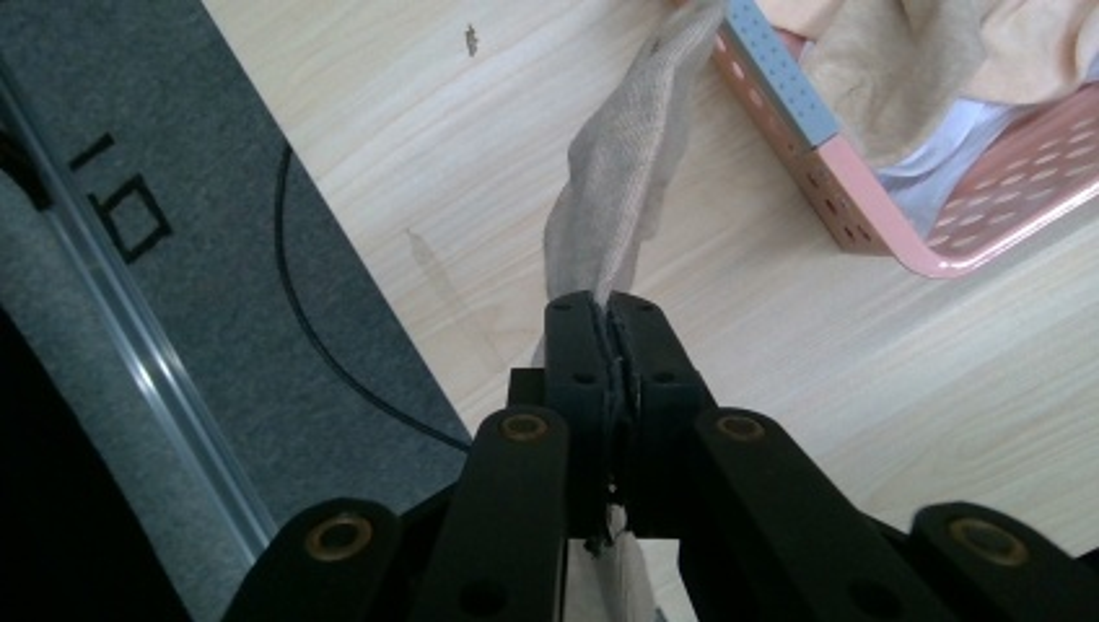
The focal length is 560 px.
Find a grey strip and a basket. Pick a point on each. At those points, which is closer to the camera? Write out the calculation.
Grey strip: pixel (138, 338), depth ≈ 102.0 cm
Basket: pixel (1032, 180), depth ≈ 22.0 cm
Compare the depths: 22.0 < 102.0
Closer to the camera: basket
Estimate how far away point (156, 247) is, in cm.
101.6
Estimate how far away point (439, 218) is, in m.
0.300
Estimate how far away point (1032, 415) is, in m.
0.276
